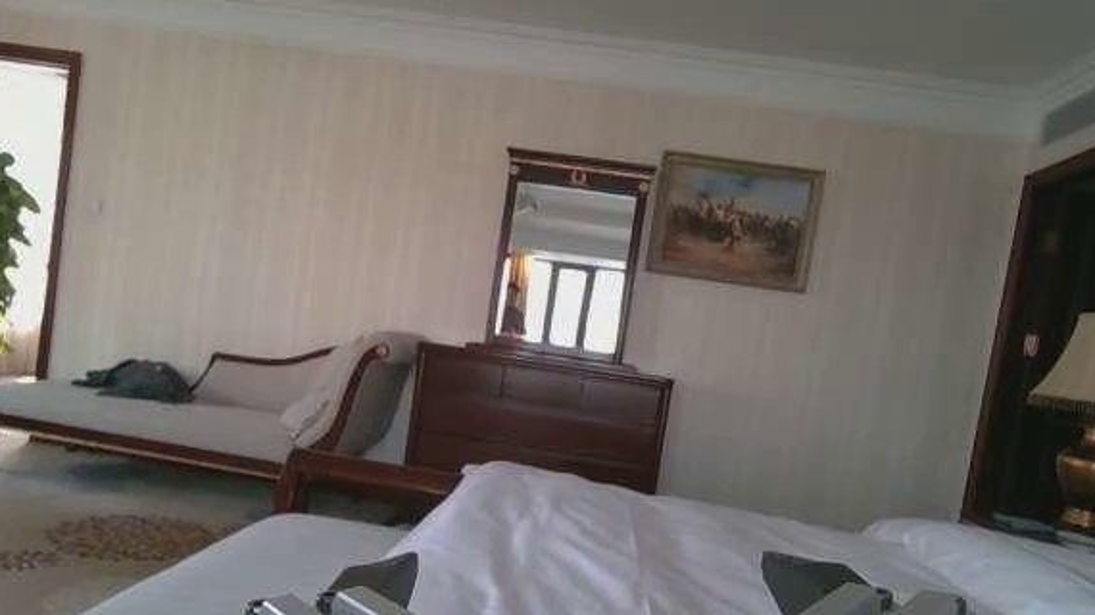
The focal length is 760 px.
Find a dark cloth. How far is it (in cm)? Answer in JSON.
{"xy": [139, 379], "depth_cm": 352.3}
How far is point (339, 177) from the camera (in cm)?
377.8
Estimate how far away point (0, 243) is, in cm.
431.7
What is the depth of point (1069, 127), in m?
3.283
